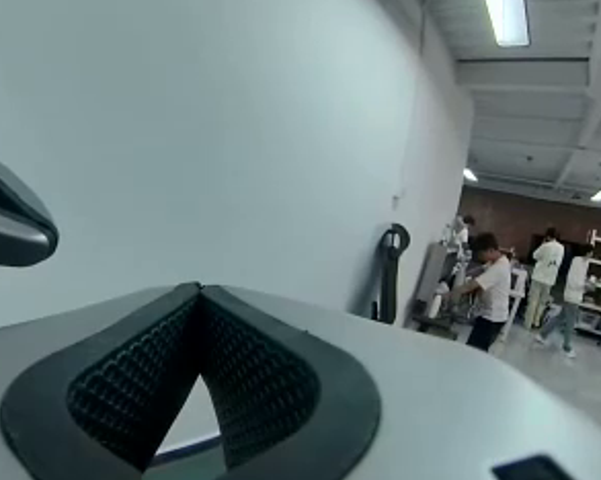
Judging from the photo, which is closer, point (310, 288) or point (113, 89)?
point (113, 89)

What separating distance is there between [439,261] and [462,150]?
1.25m

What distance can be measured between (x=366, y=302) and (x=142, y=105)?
179.6 centimetres

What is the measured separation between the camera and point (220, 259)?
0.96 metres

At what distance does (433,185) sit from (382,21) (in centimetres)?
152.6

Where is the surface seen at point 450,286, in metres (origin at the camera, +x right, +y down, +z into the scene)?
(1.378, 0.467, 3.031)

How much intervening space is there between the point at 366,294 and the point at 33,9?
2.06 meters

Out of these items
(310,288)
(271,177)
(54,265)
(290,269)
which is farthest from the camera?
(310,288)

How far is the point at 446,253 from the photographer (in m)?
2.81

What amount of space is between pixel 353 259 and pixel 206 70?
4.139ft

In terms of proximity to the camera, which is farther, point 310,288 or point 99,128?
point 310,288

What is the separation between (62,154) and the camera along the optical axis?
494mm

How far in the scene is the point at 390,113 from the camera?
159.6 cm

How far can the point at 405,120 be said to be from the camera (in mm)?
1776

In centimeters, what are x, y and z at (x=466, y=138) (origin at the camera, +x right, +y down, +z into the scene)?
(188.7, -98.7, 334.0)

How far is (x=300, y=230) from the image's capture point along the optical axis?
1242 millimetres

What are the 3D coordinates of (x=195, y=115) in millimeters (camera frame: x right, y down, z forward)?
(-258, -309, 712)

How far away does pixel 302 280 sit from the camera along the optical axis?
1379 mm

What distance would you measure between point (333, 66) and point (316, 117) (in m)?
0.23

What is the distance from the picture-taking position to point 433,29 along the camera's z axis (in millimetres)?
1937

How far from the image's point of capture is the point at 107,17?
442 mm

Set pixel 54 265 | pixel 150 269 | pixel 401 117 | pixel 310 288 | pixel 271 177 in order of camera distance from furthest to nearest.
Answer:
pixel 401 117 > pixel 310 288 > pixel 271 177 > pixel 150 269 > pixel 54 265
